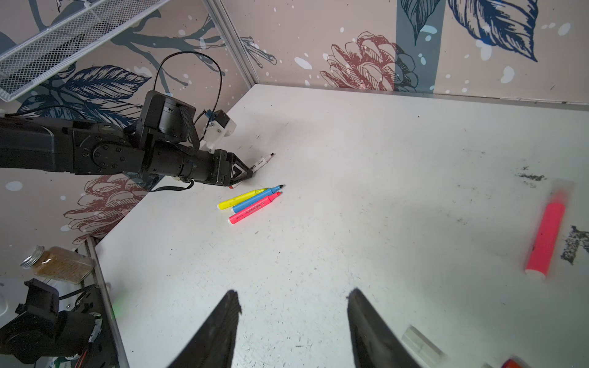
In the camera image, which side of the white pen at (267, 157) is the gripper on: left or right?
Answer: right
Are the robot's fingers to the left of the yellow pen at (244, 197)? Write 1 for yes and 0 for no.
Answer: 0
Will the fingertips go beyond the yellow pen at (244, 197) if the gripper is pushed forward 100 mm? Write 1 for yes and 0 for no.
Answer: 0
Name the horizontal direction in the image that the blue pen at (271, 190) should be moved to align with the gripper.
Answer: right
